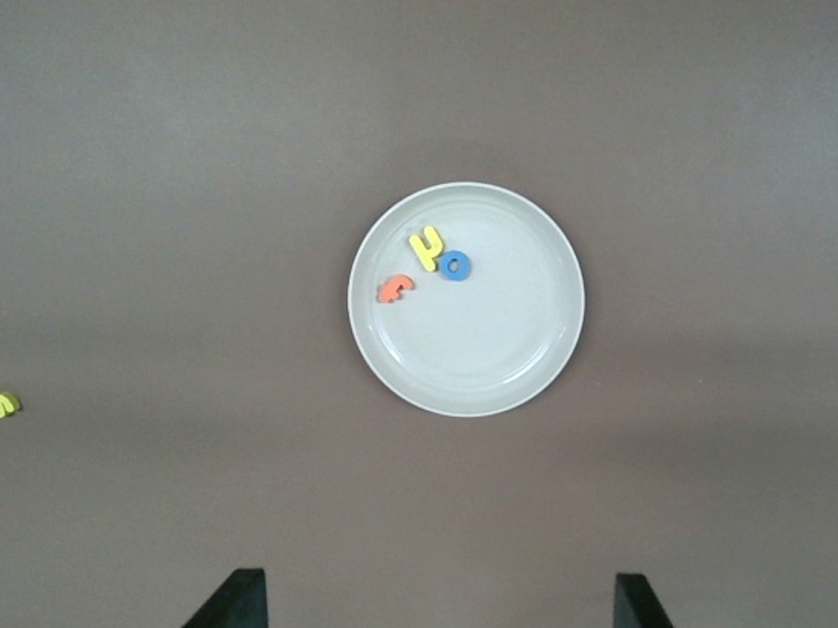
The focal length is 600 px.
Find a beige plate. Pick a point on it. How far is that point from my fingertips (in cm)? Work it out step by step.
Where the fingertips would meet: at (445, 585), depth ≈ 16.4 cm
Beige plate: at (481, 345), depth ≈ 52.5 cm
Forward = object depth − fingertip depth = 52.5 − 16.4 = 36.1 cm
Right of the fingertips ≈ 0.8 cm
Down from the fingertips ≈ -8.1 cm
Distance = √(forward² + right² + down²) = √(36.1² + 0.8² + (-8.1)²) = 37.0 cm
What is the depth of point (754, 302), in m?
0.518
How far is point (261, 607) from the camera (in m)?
0.147
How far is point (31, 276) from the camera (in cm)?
51.7
